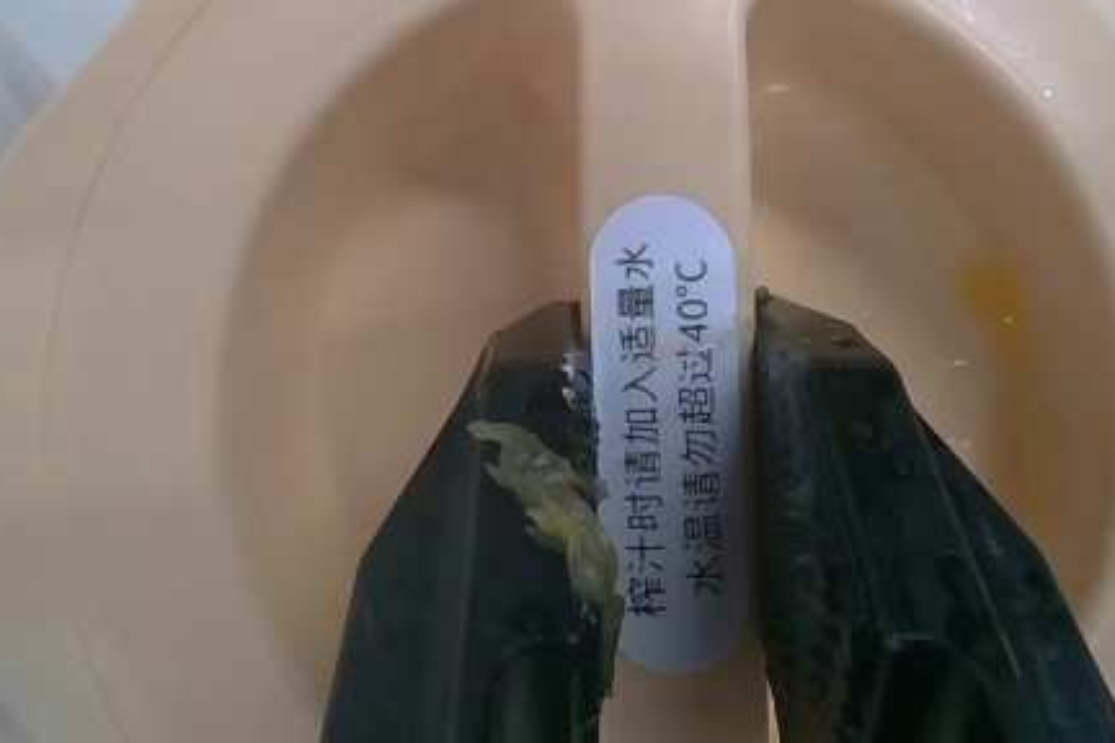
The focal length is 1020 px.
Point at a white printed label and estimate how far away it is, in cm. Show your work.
Location: (662, 259)
Endpoints: (659, 196), (679, 671)
Size in the image = √((679 − 659)² + (671 − 196)²) = 475 px
Actual size ≈ 4.1 cm
Distance from the camera = focal length × actual size / size in the image = 1020 × 4.1 / 475 = 8.8 cm
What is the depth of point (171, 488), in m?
0.094
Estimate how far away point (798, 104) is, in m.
0.116
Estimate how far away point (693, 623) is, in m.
0.085
